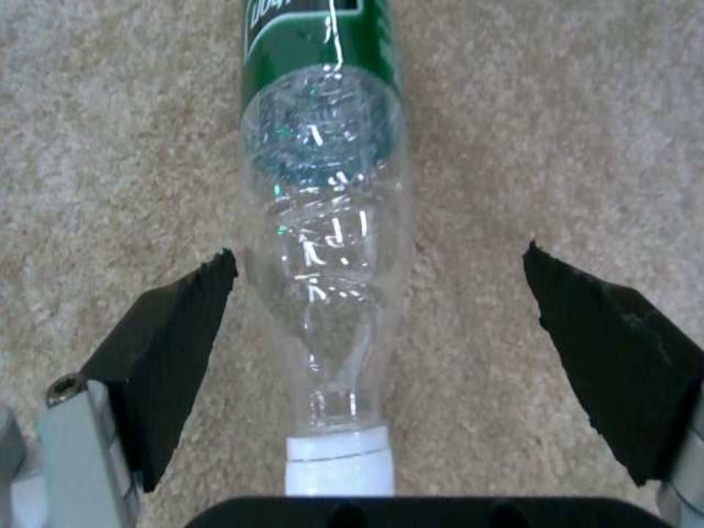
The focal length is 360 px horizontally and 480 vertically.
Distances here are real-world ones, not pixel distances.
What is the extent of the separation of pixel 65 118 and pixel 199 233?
0.244 feet

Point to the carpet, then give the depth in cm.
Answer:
(587,110), 19.4 cm

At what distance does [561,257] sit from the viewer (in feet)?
0.553

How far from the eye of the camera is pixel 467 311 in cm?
15.7

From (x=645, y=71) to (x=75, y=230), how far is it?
300mm

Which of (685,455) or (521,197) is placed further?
(521,197)

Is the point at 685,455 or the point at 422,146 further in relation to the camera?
the point at 422,146

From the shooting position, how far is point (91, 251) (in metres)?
0.145

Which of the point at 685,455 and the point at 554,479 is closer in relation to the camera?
the point at 685,455

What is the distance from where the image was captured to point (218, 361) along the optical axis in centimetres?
14.0

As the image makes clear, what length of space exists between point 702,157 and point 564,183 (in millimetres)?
82

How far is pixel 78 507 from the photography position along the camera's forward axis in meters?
0.056

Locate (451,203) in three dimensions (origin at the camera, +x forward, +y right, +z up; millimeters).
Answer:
(171, 48, 22)

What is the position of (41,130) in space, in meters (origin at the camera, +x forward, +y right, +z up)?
(0.157, -0.136, 0.044)

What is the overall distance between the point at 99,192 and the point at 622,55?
0.281 m

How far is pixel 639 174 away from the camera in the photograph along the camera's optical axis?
18.6cm

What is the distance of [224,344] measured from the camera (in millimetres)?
142

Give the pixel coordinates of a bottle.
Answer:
(323, 221)

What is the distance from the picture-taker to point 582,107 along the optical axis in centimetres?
19.4
